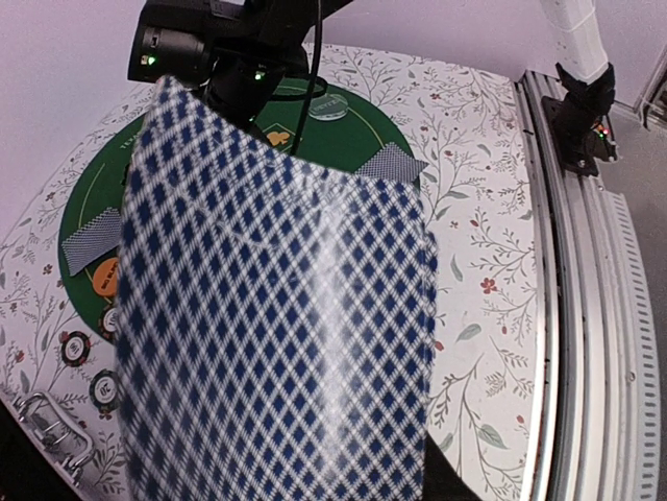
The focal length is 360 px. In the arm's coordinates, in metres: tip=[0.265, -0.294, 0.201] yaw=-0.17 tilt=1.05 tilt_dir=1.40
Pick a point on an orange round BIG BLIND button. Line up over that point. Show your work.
Orange round BIG BLIND button: pixel (105, 279)
Spot straight below the gripper: (332, 426)
Error right in the image ≈ -0.251 m
Error up in the image ≈ 0.152 m
Image right, in the arm's axes = (cos(yaw), sin(yaw)) = (cos(-0.17), sin(-0.17)) = (0.986, -0.169)
Image up, in the arm's axes = (-sin(yaw), cos(yaw)) = (0.169, 0.986)
Move = error right * image right + error up * image up = -0.251 * (0.986, -0.169) + 0.152 * (0.169, 0.986) = (-0.222, 0.192) m
Goal = tip + move = (0.265, -0.294) + (-0.222, 0.192) = (0.043, -0.102) m
Length of the move = sqrt((-0.222)^2 + 0.192^2) = 0.294 m
Lined up before moving (within 0.02 m)? 0.294 >= 0.02, so no
